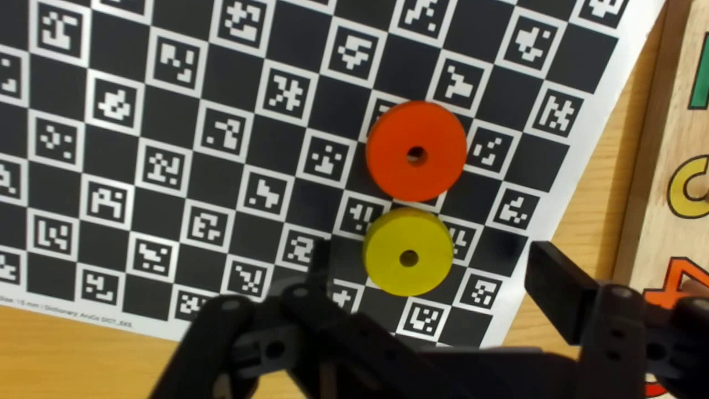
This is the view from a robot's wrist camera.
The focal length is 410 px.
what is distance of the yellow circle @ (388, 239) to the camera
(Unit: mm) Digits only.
159

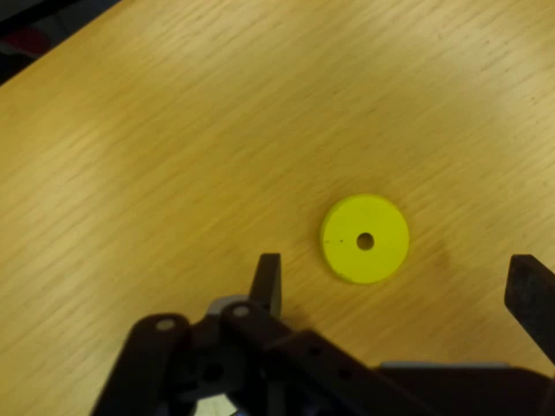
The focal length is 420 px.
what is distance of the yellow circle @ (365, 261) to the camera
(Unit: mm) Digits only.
172

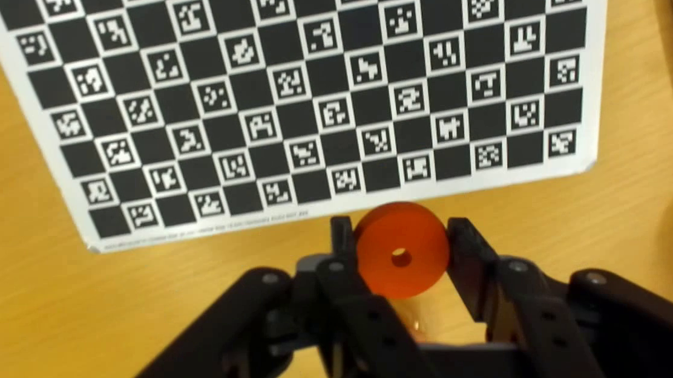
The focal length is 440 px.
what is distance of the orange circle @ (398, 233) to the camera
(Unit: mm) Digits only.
160

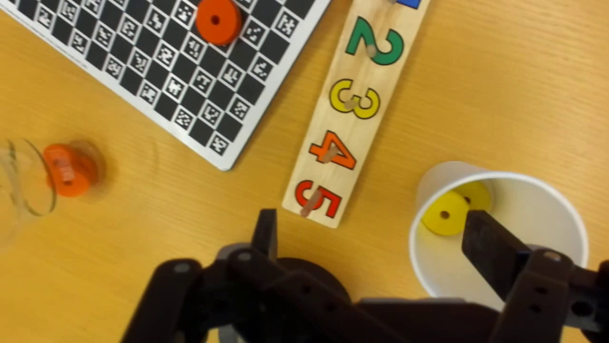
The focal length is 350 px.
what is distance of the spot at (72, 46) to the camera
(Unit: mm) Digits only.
326

